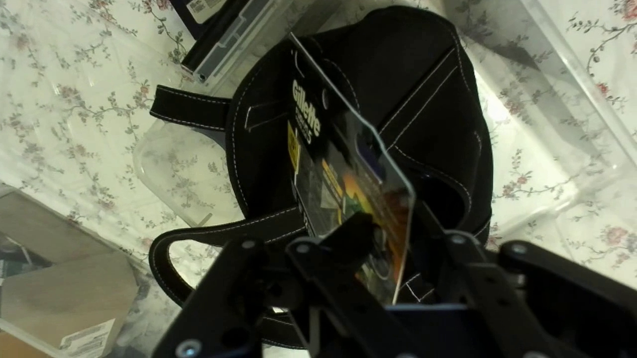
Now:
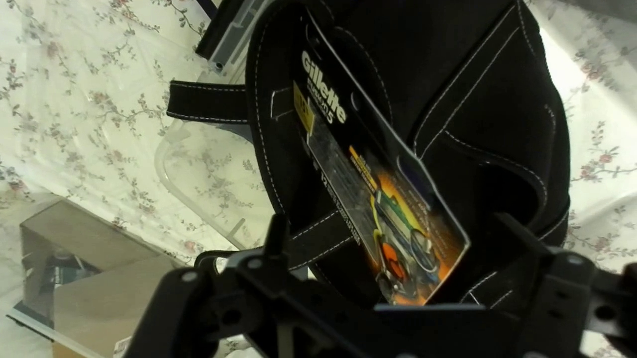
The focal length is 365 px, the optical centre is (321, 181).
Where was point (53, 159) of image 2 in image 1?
[9, 149]
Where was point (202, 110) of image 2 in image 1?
[185, 113]
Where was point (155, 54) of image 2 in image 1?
[130, 56]
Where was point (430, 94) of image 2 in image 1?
[380, 116]
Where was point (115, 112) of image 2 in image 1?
[83, 107]
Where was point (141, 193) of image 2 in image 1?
[102, 188]
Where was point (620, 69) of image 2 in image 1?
[534, 108]
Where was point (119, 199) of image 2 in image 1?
[77, 193]
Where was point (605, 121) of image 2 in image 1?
[522, 149]
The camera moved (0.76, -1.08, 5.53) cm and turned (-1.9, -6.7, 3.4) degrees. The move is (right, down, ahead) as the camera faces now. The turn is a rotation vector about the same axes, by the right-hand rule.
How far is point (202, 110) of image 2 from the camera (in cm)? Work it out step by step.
Match in image 1: (185, 113)
Lens distortion: small
Corrected for the turn = (185, 113) rotated by (1.9, 6.7, -3.4) degrees = (227, 110)
Parallax in x = 227 − 202 = 25 px
Pixels from centre = 227 − 321 = -94 px
Depth = (focal length × move right − pixels from centre × move ahead) / parallax = (365 × 0.76 − (-94) × 5.53) / 25 = (277.4 − (-519.82)) / 25 = 797.22 / 25 = 31.9 cm
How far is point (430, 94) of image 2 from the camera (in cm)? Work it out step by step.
Match in image 1: (380, 116)
Lens distortion: small
Corrected for the turn = (380, 116) rotated by (1.9, 6.7, -3.4) degrees = (421, 97)
Parallax in x = 421 − 430 = -9 px, too small to triangulate
Depth by eye ≈ 32.6 cm
